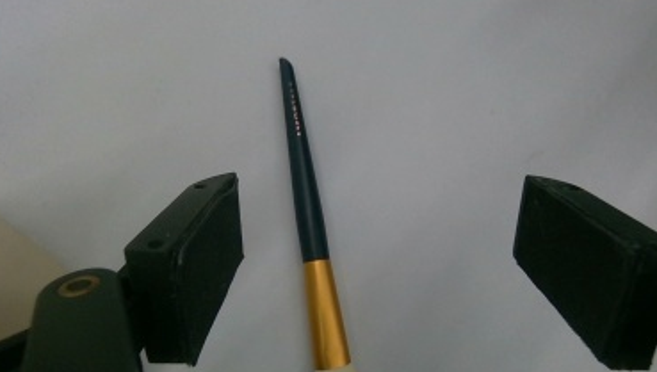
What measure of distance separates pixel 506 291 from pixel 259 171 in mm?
138

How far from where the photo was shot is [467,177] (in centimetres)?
20.5

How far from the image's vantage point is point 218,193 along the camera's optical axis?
0.293 ft

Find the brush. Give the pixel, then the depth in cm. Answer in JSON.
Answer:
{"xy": [307, 186], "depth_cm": 18.3}

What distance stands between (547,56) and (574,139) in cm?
5.5

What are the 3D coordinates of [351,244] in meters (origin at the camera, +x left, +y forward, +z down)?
(-0.011, 0.188, 0.029)

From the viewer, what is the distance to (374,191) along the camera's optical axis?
0.196 meters

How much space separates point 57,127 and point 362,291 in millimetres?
162

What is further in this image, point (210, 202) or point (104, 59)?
point (104, 59)

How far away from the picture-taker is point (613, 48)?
0.789ft

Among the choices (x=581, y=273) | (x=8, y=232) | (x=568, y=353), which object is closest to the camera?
(x=581, y=273)

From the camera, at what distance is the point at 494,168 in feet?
0.684

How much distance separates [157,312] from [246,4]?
190mm

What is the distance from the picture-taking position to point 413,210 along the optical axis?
0.196m

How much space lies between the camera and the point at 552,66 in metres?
0.231

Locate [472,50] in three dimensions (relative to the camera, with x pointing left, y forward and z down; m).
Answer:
(-0.085, 0.226, -0.080)

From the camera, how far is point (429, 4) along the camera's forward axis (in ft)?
0.756

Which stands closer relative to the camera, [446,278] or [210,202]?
[210,202]
